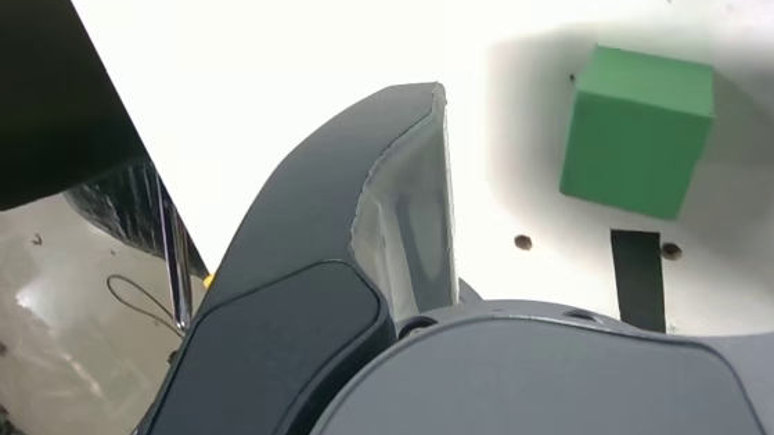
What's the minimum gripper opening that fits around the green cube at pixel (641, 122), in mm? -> approximately 39 millimeters
